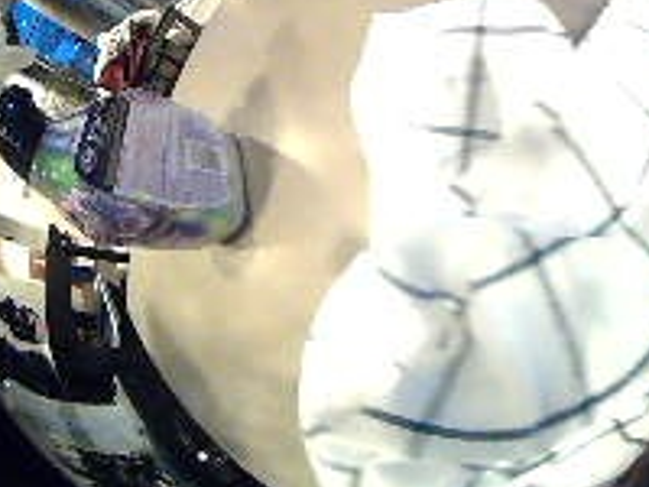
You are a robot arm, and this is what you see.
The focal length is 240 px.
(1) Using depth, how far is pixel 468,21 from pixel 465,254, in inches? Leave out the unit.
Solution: 5.1
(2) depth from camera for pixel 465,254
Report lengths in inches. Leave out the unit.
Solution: 3.4
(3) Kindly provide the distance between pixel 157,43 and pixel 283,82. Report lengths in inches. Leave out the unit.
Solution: 51.7
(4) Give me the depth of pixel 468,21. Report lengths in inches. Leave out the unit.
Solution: 3.2
